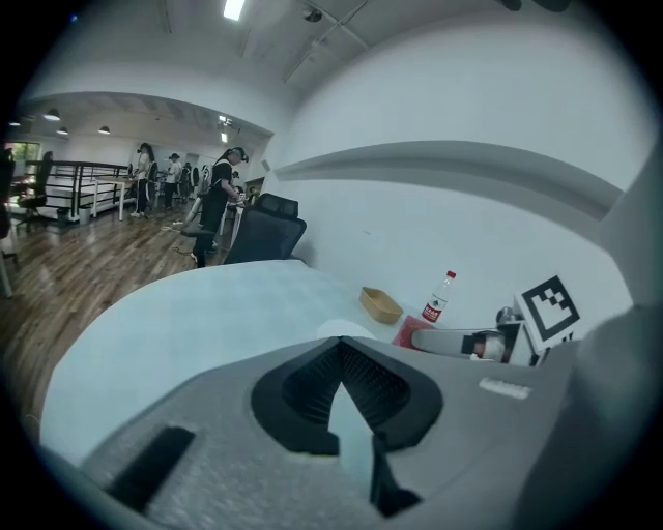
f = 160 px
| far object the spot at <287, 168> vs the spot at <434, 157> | spot at <287, 168> |
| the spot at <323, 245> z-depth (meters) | 1.29 |
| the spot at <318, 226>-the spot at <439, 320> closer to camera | spot at <439, 320> |
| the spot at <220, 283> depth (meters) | 0.37 |
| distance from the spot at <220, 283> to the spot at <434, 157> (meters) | 1.05 |
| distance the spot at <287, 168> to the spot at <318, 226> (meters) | 1.25 |
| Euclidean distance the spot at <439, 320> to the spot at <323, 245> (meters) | 0.98 |
